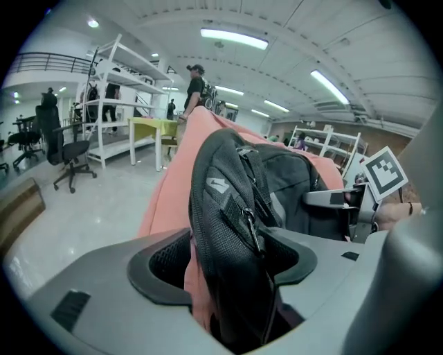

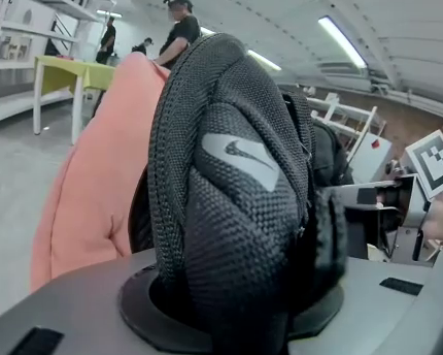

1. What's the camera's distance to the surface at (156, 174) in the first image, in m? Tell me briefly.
The depth is 1.447 metres.
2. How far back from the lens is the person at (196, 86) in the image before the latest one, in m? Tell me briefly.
The person at (196, 86) in the image before the latest one sits about 1.152 metres away.
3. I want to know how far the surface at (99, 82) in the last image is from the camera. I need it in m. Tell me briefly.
Estimated at 1.149 metres.
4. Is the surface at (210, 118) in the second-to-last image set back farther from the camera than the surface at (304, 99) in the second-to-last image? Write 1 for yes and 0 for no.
0
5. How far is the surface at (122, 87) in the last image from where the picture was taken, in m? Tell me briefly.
Approximately 0.203 metres.
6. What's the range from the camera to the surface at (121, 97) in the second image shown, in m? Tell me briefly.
Its depth is about 0.198 metres.
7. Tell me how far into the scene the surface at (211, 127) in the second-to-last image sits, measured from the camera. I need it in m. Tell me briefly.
The camera is 0.246 metres from the surface at (211, 127) in the second-to-last image.
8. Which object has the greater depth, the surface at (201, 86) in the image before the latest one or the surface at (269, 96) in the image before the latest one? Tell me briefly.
The surface at (269, 96) in the image before the latest one lies farther out.
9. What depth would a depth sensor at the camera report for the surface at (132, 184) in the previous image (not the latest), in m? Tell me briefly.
Maybe 1.110 metres.
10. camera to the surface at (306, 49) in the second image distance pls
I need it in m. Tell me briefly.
About 2.865 metres from the camera.
